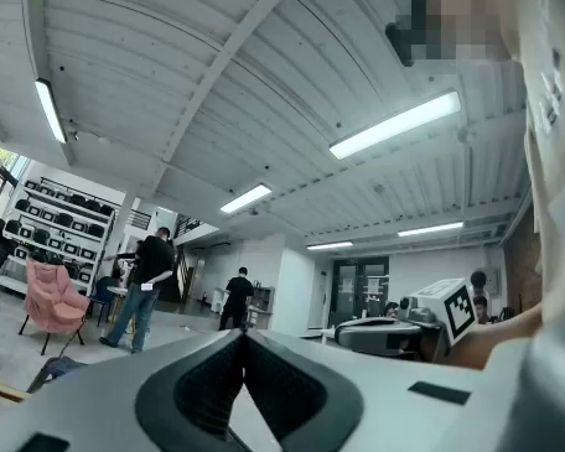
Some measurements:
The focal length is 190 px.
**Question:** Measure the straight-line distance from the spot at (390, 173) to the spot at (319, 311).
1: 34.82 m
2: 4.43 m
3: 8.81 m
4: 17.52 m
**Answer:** 2

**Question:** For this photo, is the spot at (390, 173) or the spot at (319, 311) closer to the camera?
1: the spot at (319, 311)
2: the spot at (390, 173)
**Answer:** 2

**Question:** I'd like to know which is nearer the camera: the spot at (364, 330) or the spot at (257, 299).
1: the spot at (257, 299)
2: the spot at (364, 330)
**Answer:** 2

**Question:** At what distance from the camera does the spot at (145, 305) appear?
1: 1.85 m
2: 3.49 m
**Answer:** 1

